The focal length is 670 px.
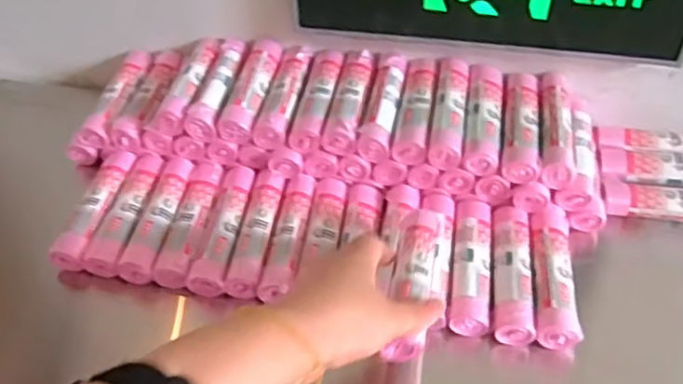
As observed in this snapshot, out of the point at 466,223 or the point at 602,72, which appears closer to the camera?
the point at 466,223

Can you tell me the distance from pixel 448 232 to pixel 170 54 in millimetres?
347

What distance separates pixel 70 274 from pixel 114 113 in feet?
0.53

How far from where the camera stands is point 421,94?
60.1cm

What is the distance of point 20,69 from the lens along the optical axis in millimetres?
761

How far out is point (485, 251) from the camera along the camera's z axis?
0.54 m

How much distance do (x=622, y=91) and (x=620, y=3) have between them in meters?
0.12

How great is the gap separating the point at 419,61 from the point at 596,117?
0.18 m

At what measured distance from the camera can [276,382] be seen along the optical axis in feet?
1.06

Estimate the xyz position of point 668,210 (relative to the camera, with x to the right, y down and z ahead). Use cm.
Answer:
(28.2, 1.6, 57.6)

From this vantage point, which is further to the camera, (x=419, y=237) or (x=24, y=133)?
(x=24, y=133)

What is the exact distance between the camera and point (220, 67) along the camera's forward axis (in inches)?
24.96

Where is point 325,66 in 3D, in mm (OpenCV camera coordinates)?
(-16, -120, 641)

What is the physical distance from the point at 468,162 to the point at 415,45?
15.3cm

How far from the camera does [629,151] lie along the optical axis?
0.62 metres

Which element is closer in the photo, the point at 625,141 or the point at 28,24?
the point at 625,141

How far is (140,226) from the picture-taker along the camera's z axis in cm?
56.6

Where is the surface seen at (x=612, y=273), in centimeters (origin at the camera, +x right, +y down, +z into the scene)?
(29.4, 8.8, 72.6)

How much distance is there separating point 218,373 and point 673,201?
0.45 meters

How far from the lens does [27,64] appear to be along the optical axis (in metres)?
0.76

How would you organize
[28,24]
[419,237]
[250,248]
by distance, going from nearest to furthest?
1. [419,237]
2. [250,248]
3. [28,24]

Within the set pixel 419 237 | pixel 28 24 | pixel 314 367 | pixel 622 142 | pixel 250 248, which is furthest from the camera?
pixel 28 24

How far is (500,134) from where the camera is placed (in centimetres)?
56.9
